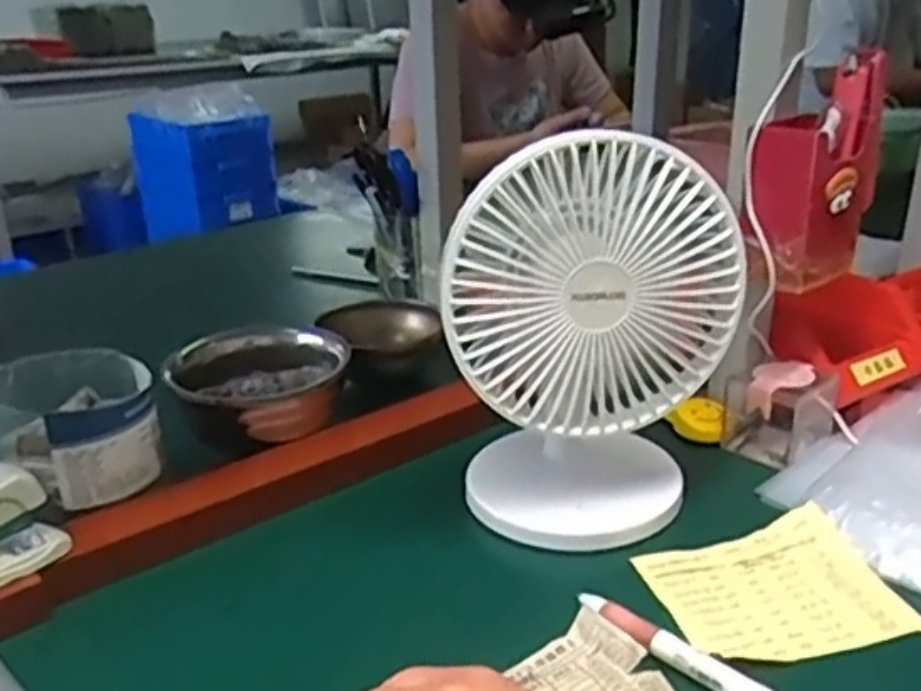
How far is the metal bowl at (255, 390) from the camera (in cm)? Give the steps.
Opposite edges: (173, 394), (350, 351)
Real size ≈ 12.8 cm
Apparent size = √((350 - 173)² + (394 - 351)²) = 182 px
Focal length ≈ 940 px
Depth = focal length × real size / apparent size = 940 × 12.8 / 182 = 66.1 cm
